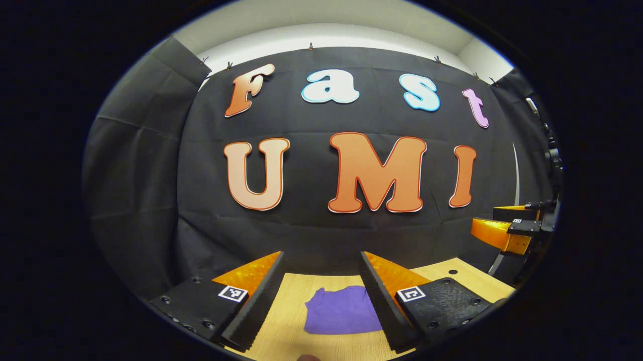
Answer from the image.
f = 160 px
Q1. Find the depth of the spot at pixel (386, 106). Roughly is fine.
A1. 511mm

Q2. In three-dimensional space, how far apart are the spot at pixel (414, 236) and the spot at pixel (316, 118)? Roughly is fine.
A2. 664mm

Q3. Can you measure the spot at pixel (264, 185) to the spot at pixel (314, 62)? Roughly is fine.
A3. 699mm

